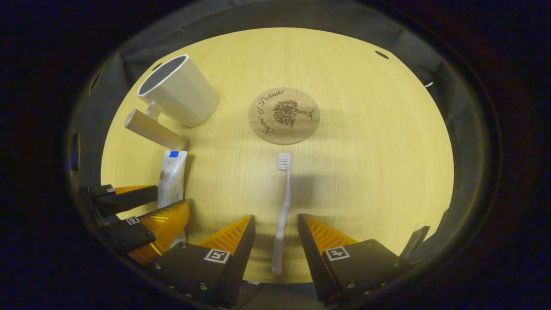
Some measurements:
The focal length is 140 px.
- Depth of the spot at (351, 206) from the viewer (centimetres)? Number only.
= 12.5
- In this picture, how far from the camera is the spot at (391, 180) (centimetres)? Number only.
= 12.8
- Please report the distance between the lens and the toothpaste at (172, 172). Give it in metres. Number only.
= 0.115
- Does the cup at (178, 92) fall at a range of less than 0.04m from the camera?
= No
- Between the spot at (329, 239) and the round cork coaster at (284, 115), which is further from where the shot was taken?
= round cork coaster at (284, 115)
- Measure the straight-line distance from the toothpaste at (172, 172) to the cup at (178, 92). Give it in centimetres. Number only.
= 9.1
